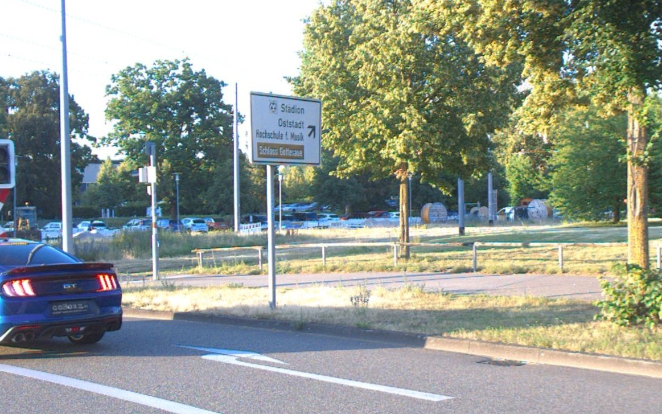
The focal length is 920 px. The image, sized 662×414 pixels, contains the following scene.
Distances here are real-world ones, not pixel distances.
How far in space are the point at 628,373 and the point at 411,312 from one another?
5573 millimetres

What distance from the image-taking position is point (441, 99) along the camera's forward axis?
86.1ft

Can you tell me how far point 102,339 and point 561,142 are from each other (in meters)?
50.2

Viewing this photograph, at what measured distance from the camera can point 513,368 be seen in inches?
370

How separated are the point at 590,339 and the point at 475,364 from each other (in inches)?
59.3

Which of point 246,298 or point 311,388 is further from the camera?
point 246,298

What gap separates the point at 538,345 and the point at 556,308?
13.3 feet

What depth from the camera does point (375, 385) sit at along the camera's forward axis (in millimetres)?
8572

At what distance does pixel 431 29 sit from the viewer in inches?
529

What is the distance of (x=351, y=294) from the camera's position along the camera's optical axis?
17017 millimetres

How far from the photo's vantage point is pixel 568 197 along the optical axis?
5565 centimetres

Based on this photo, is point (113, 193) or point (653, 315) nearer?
point (653, 315)

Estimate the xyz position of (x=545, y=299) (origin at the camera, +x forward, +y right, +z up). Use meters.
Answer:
(15.23, 3.58, -1.46)

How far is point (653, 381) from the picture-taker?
8.53 metres

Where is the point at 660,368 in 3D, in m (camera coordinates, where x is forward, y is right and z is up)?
(9.09, 3.30, -1.54)

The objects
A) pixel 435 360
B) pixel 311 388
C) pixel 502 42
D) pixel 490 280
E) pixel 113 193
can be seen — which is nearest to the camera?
pixel 311 388

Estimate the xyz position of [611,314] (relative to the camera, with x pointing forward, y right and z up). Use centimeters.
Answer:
(1208, 371, -136)

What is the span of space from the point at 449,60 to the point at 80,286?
616 inches

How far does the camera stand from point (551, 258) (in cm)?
2391

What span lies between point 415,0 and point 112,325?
249 inches

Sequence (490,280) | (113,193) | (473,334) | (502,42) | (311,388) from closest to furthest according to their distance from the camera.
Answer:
(311,388) < (473,334) < (502,42) < (490,280) < (113,193)

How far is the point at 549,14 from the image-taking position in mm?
11876

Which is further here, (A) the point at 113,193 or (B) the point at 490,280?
(A) the point at 113,193
